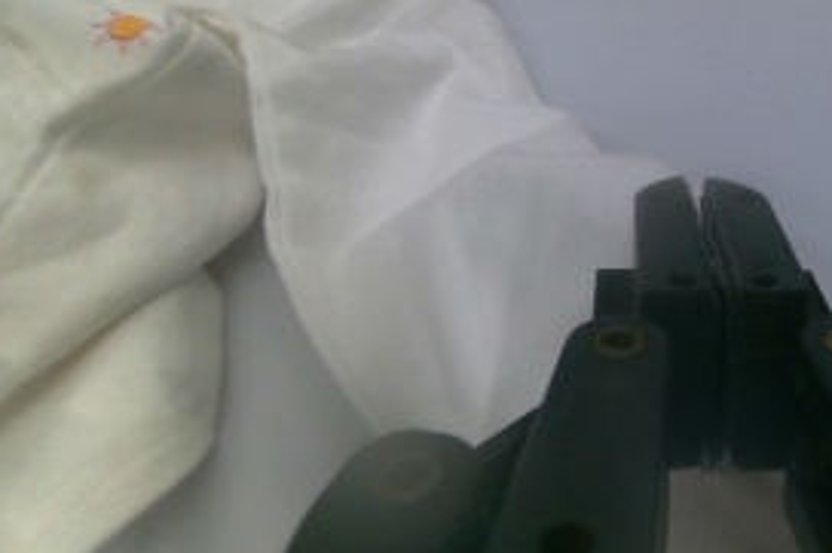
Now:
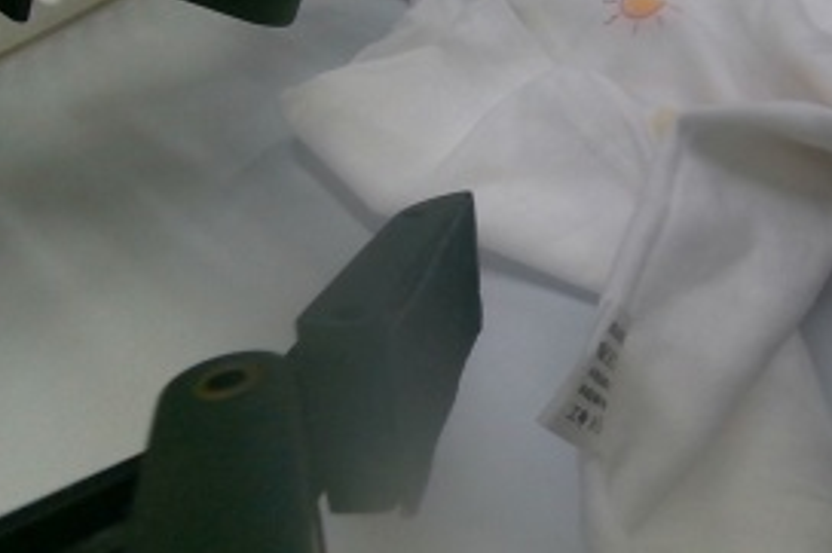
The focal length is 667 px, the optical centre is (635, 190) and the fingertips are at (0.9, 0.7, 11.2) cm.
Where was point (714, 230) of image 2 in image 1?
[71, 215]
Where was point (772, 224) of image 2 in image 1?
[150, 206]
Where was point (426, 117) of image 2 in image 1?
out of view
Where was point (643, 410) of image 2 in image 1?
out of view
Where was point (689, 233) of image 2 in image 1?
[39, 219]
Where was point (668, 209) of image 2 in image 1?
[13, 202]
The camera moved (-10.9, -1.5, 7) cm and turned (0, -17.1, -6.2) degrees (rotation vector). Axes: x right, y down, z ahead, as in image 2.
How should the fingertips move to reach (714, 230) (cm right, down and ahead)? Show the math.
In image 1: (71, 215)
Lens distortion: small
With the camera's turn undone = (71, 215) rotated by (0, 17.1, 6.2) degrees = (350, 170)
Disparity in x = 350 - 714 = -364 px
Pixels from centre = 350 - 635 = -285 px
Depth = (focal length * move right - pixels from centre * move ahead) / disparity = (667 * (-10.9) - (-285) * 7) / (-364) = (-7270.3 - (-1995)) / (-364) = -5275.3 / (-364) = 14.5 cm
Right of the camera = (x - centre x) * depth / focal length = (714 - 635) * 14.5 / 667 = 1.7 cm
Down from the camera = (y - centre y) * depth / focal length = (230 - 190) * 14.5 / 667 = 0.9 cm
Offset = (right, down, depth) - fingertips = (1.7, 0.9, 14.5) - (0.9, 0.7, 11.2) = (0.8, 0.2, 3.3) cm
Would closing now pinch that exact spot? no
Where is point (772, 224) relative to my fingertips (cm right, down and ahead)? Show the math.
In image 1: (150, 206)
Lens distortion: small
With the camera's turn undone = (150, 206) rotated by (0, 17.1, 6.2) degrees = (407, 169)
Disparity in x = 407 - 772 = -365 px
Pixels from centre = 407 - 635 = -228 px
Depth = (focal length * move right - pixels from centre * move ahead) / disparity = (667 * (-10.9) - (-228) * 7) / (-365) = (-7270.3 - (-1596)) / (-365) = -5674.3 / (-365) = 15.5 cm
Right of the camera = (x - centre x) * depth / focal length = (772 - 635) * 15.5 / 667 = 3.2 cm
Down from the camera = (y - centre y) * depth / focal length = (224 - 190) * 15.5 / 667 = 0.8 cm
Offset = (right, down, depth) - fingertips = (3.2, 0.8, 15.5) - (0.9, 0.7, 11.2) = (2.3, 0.1, 4.3) cm
Would closing now pinch that exact spot? no
